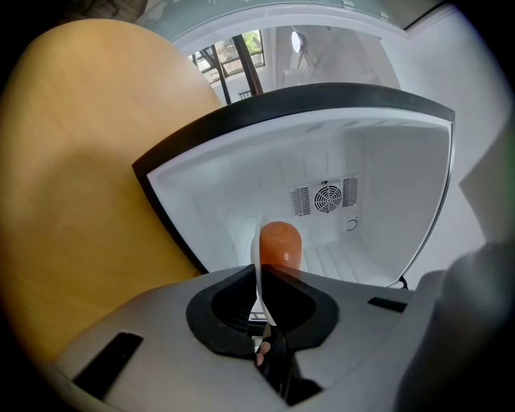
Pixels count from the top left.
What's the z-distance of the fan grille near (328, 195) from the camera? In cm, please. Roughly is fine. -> 32 cm.
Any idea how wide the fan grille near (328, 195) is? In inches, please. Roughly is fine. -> 3 in.
